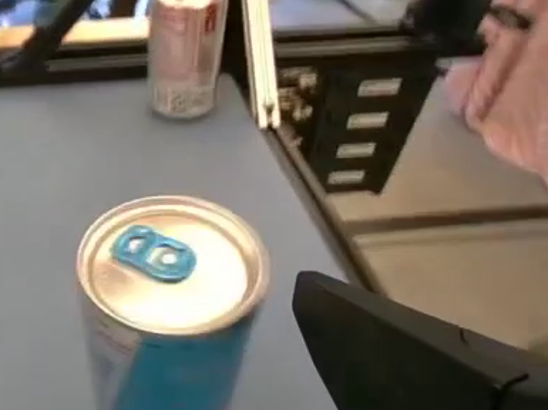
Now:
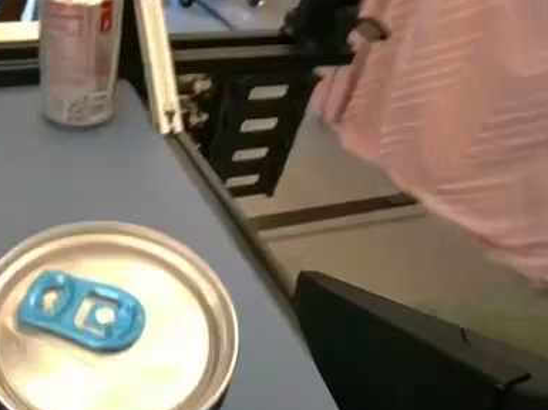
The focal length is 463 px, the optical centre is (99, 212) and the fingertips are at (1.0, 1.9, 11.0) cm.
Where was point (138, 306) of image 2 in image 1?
[193, 255]
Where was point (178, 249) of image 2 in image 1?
[231, 218]
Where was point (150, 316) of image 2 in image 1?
[199, 262]
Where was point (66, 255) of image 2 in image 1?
[151, 218]
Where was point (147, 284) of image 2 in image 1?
[203, 246]
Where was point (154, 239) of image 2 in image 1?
[214, 210]
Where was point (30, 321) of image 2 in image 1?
[118, 255]
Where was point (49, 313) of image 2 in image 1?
[131, 252]
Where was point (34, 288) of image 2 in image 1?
[124, 235]
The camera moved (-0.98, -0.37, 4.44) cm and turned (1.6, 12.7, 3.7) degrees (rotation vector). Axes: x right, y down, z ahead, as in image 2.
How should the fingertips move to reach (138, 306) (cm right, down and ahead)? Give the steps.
Match in image 1: (193, 255)
Lens distortion: small
With the camera's turn undone = (193, 255) rotated by (-1.6, -12.7, -3.7) degrees = (92, 264)
Shift in x = 92 - 138 = -46 px
Pixels from centre = 92 - 99 = -7 px
Depth = (focal length · move right - pixels from centre · move ahead) / shift = (463 · (-0.98) - (-7) · 4.44) / (-46) = (-453.74 - (-31.08)) / (-46) = -422.66 / (-46) = 9.2 cm
Right of the camera = (x - centre x) · depth / focal length = (138 - 99) · 9.2 / 463 = 0.8 cm
Down from the camera = (y - centre y) · depth / focal length = (306 - 212) · 9.2 / 463 = 1.9 cm
From the fingertips = (right, down, depth) - fingertips = (0.8, 1.9, 9.2) - (1.0, 1.9, 11.0) = (-0.2, 0.0, -1.8) cm
If I closed now, would that point be between the fingertips? yes
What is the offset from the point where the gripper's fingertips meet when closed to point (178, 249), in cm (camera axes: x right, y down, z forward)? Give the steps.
Match in image 1: (231, 218)
Lens distortion: small
With the camera's turn undone = (231, 218) rotated by (-1.6, -12.7, -3.7) degrees = (126, 226)
Shift in x = 126 - 178 = -52 px
Pixels from centre = 126 - 99 = 27 px
Depth = (focal length · move right - pixels from centre · move ahead) / shift = (463 · (-0.98) - 27 · 4.44) / (-52) = (-453.74 - 119.88) / (-52) = -573.62 / (-52) = 11.0 cm
Right of the camera = (x - centre x) · depth / focal length = (178 - 99) · 11.0 / 463 = 1.9 cm
Down from the camera = (y - centre y) · depth / focal length = (249 - 212) · 11.0 / 463 = 0.9 cm
From the fingertips = (right, down, depth) - fingertips = (1.9, 0.9, 11.0) - (1.0, 1.9, 11.0) = (0.9, -1.0, 0.0) cm
If I closed now, would that point be between the fingertips? yes
